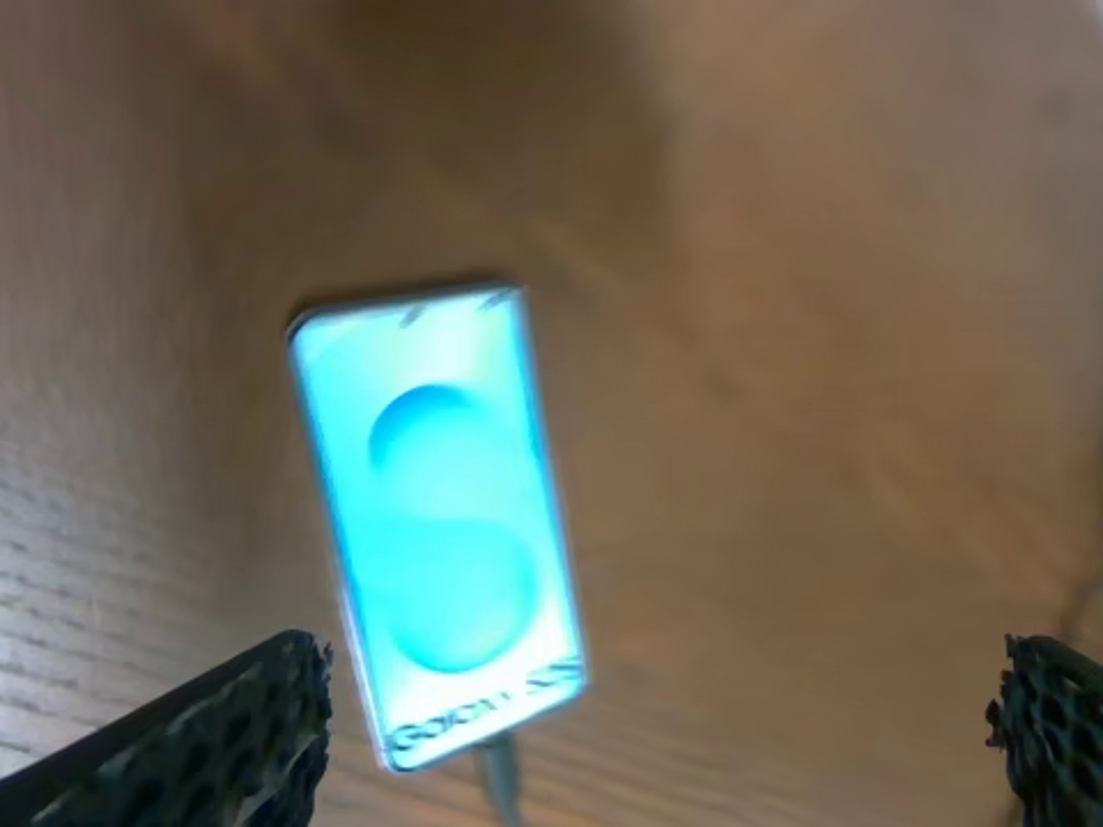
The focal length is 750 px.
Not the length, the width: how wide is the phone, in inches? Tell me briefly.
=> Looks like 2.7 inches.
Tell me the distance from the camera to the phone. Report lengths in inches. Answer in a sentence.
=> I'd estimate 8.9 inches.
From end to end, how long is the phone, in inches? Tell me briefly.
=> Somewhere around 5.7 inches.
